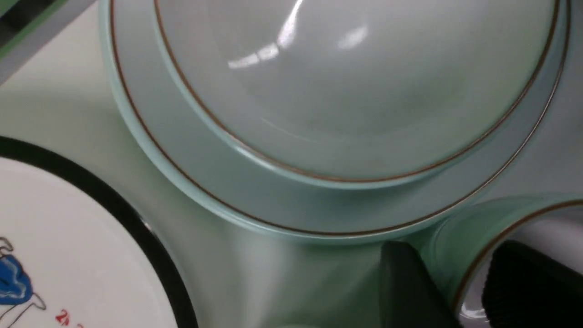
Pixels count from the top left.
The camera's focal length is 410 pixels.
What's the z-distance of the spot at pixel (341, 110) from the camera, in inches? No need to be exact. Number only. 7
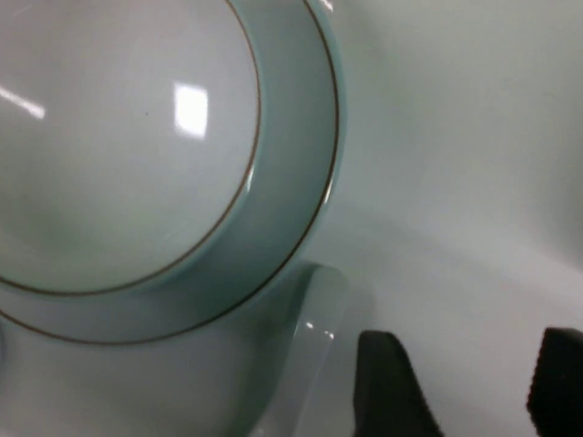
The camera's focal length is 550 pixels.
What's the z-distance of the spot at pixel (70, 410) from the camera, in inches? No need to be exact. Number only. 9
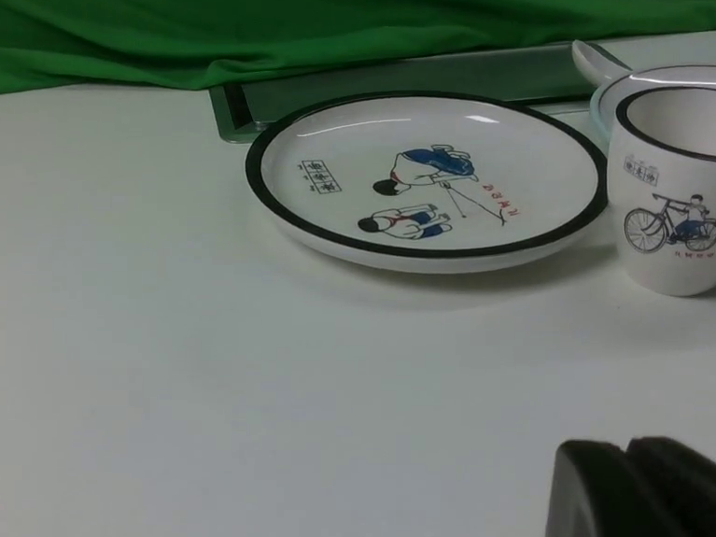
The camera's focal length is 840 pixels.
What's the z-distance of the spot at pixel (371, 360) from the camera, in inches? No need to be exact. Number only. 14
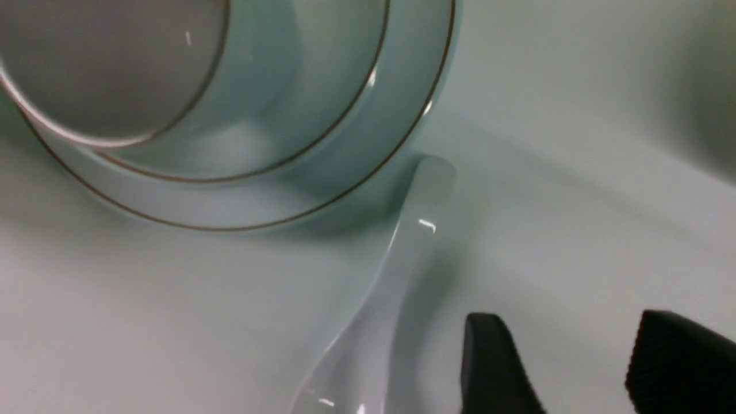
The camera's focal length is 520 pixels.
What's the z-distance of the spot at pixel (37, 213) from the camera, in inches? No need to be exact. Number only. 9
